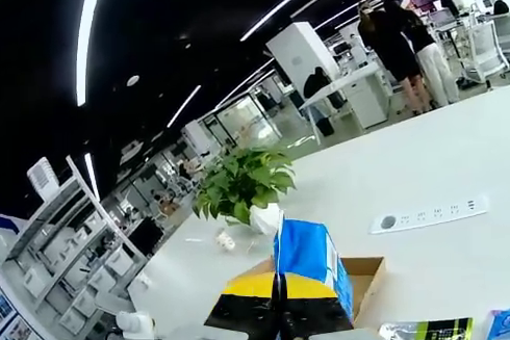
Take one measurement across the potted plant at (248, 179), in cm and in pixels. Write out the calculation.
Actual size ≈ 36.5 cm
Edge pixels: (203, 215), (283, 153)
Size in the image = √((283 − 203)² + (215 − 153)²) = 101 px
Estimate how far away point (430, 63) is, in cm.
190.2
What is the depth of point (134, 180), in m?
5.482
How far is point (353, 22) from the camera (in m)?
5.318
